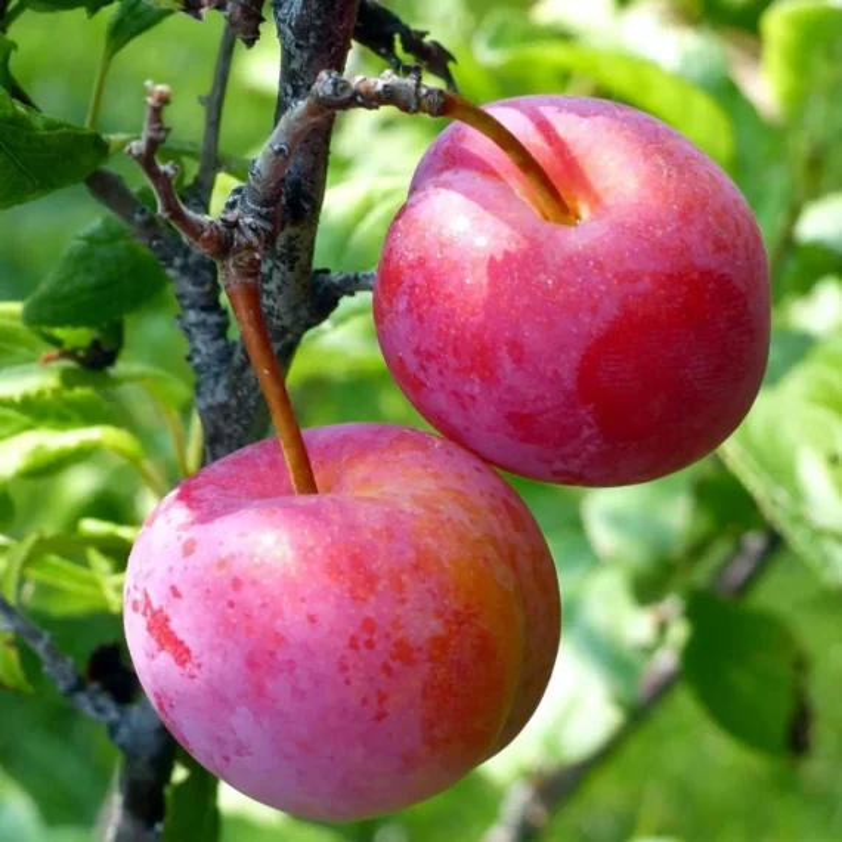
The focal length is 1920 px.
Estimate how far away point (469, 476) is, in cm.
20.4
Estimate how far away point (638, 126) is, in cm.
20.7
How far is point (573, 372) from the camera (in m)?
0.19
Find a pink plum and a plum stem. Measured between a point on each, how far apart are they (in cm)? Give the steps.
Pink plum: at (344, 619), depth ~ 18.8 cm
Plum stem: at (272, 384), depth ~ 19.9 cm
Gap in the image plane ~ 2.5 cm
Depth gap = 19.9 - 18.8 = 1.1 cm
Distance = sqrt(gap in the image plane**2 + depth gap**2) = sqrt(2.5**2 + 1.1**2) = 2.7 cm
